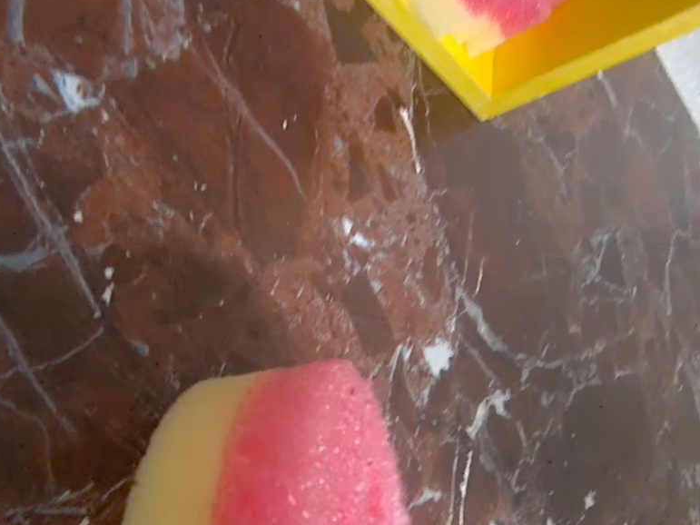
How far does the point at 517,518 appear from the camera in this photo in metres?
0.293

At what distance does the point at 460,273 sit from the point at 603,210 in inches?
7.59

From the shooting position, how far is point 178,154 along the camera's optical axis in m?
0.190

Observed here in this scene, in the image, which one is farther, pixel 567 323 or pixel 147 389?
pixel 567 323

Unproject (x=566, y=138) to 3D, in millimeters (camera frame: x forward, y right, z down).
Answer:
(410, 135, -71)

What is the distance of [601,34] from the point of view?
28.5 centimetres

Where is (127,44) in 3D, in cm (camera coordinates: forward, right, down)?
(18.4, -6.6, -6.0)

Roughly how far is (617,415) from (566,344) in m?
0.077

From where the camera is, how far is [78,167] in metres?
0.165

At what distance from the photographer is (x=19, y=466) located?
5.41 inches

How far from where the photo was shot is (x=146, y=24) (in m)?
0.190

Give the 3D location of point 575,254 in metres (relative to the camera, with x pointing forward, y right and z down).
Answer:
(0.393, 0.138, -0.002)

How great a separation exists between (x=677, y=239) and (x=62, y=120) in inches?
20.72

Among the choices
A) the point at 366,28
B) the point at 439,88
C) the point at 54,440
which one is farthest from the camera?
the point at 439,88

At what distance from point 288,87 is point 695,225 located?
19.75 inches

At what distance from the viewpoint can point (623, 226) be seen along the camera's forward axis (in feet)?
1.510

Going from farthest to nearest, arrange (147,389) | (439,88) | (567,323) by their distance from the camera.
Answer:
(567,323), (439,88), (147,389)

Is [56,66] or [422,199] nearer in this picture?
[56,66]

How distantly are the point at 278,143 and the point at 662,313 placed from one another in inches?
15.30

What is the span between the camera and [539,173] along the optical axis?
1.226 feet

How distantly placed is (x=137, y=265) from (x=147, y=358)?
0.082 feet

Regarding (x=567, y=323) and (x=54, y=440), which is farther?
(x=567, y=323)

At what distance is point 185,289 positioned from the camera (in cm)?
18.1
